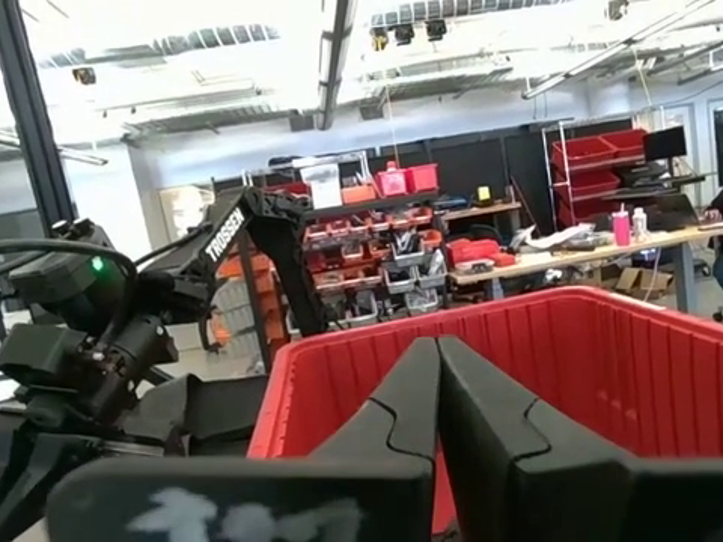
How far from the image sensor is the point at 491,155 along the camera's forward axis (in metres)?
4.72

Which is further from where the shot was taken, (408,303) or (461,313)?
(408,303)

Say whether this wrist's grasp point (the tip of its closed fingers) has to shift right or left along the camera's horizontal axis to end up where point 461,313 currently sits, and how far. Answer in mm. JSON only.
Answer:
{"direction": "right", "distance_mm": 122}

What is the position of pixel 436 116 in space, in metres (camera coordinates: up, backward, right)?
(1.624, -5.116, 0.788)

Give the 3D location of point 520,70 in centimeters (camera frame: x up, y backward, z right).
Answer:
(204.2, -488.3, 161.6)

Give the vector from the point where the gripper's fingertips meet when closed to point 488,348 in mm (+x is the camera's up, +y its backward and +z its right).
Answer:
(-89, -563, 161)

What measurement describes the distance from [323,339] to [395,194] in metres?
1.85

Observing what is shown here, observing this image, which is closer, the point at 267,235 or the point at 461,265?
the point at 267,235

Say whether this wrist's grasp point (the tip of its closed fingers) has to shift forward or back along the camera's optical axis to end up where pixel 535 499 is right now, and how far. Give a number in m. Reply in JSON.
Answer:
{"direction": "back", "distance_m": 0.057}

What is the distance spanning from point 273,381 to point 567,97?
544.3 centimetres

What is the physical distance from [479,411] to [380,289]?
249.0cm

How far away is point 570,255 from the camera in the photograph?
2533mm

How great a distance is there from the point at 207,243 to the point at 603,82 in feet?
18.37

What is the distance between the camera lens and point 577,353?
665 mm

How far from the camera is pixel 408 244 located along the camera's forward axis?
241.9cm

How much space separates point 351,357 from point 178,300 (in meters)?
0.26

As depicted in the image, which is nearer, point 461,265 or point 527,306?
point 527,306

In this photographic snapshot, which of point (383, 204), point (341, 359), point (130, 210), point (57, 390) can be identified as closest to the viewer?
point (57, 390)

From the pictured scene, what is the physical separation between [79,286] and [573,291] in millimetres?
584

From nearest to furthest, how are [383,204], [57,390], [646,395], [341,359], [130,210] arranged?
[57,390] → [646,395] → [341,359] → [383,204] → [130,210]

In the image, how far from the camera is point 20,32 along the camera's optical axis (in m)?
0.71

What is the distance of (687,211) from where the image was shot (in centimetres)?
275.5

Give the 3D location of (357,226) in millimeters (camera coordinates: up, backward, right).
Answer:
(221, -2453, -16)

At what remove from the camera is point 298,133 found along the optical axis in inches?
203.26

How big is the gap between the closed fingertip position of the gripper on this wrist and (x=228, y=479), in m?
0.08

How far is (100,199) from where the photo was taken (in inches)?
198.04

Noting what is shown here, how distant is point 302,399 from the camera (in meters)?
0.58
